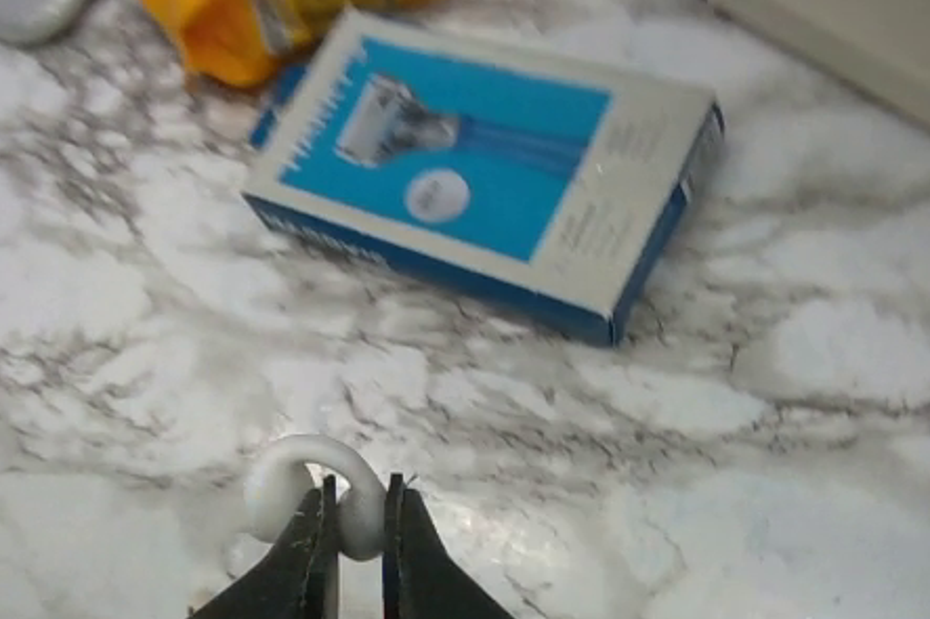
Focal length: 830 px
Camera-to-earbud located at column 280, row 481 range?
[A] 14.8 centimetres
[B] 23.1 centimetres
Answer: [A]
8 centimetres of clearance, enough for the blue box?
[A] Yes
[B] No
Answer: [B]
